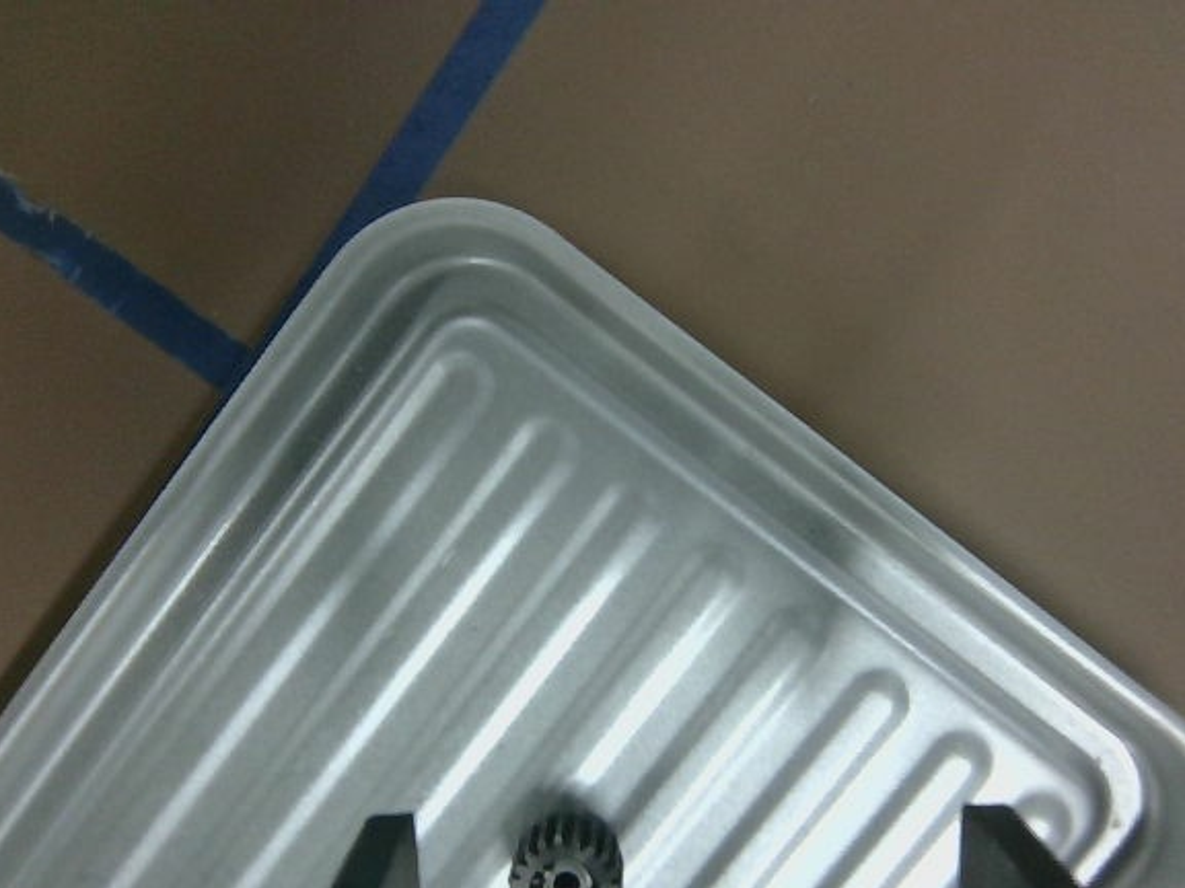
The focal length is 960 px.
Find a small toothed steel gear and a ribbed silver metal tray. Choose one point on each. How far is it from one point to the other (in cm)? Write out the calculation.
Small toothed steel gear: pixel (564, 882), depth ~ 17.8 cm
Ribbed silver metal tray: pixel (492, 560), depth ~ 18.2 cm
Gap in the image plane ~ 6.1 cm
Depth gap = 18.2 - 17.8 = 0.4 cm
Straight-line distance = sqrt(gap in the image plane**2 + depth gap**2) = sqrt(6.1**2 + 0.4**2) = 6.1 cm
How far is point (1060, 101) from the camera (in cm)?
17.6
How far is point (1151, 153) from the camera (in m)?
0.177
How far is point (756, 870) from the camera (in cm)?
18.5
